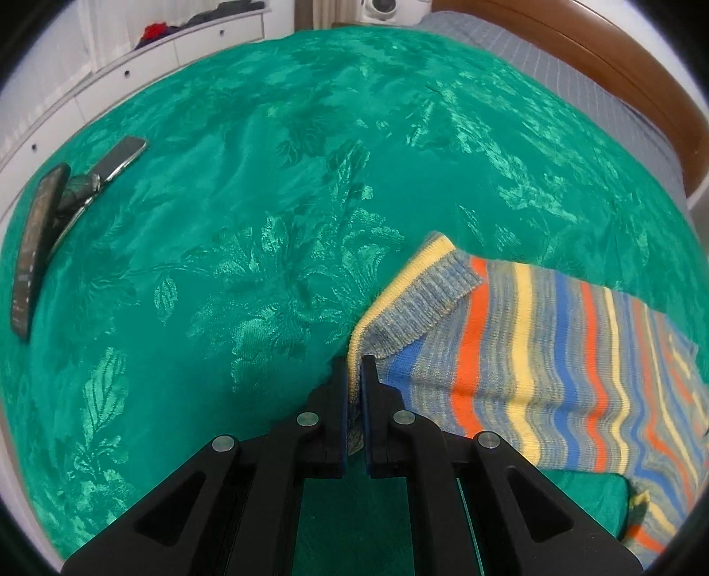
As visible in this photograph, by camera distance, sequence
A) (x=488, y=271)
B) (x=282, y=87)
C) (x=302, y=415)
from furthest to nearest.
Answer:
(x=282, y=87)
(x=488, y=271)
(x=302, y=415)

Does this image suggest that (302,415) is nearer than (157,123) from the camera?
Yes

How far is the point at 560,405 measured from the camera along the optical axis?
88mm

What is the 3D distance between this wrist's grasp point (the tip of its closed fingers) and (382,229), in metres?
0.067

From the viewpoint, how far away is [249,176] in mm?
143

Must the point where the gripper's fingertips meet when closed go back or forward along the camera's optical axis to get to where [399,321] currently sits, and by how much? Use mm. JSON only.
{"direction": "back", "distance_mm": 25}

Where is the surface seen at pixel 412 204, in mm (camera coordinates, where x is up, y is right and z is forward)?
(47, 33, 140)

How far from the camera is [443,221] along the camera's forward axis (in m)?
0.136

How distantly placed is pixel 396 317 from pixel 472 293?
1.50 inches

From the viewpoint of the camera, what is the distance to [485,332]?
0.105 m

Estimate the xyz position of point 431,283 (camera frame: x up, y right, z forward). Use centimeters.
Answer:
(0.4, 3.4, 11.3)

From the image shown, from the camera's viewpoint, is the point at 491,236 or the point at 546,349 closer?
the point at 546,349

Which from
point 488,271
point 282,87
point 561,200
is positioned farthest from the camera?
point 282,87

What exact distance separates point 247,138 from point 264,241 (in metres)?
0.099

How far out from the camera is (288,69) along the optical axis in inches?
9.22

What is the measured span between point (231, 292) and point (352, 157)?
108 millimetres

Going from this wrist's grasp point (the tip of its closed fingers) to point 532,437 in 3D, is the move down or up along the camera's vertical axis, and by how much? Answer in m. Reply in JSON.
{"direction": "down", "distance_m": 0.027}

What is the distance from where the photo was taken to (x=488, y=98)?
25.2 cm

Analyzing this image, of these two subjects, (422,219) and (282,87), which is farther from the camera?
(282,87)

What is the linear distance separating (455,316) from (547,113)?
449mm

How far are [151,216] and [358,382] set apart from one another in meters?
0.149

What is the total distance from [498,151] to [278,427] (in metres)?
0.239

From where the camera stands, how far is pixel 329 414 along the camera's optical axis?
7.7 centimetres

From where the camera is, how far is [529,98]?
1.012ft

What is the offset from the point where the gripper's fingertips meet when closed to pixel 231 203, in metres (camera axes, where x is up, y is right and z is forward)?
(0.083, -0.065, 0.002)

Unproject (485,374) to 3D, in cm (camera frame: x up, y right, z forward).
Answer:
(-3.3, 5.3, 9.5)

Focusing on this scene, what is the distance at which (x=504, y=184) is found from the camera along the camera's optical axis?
159 mm
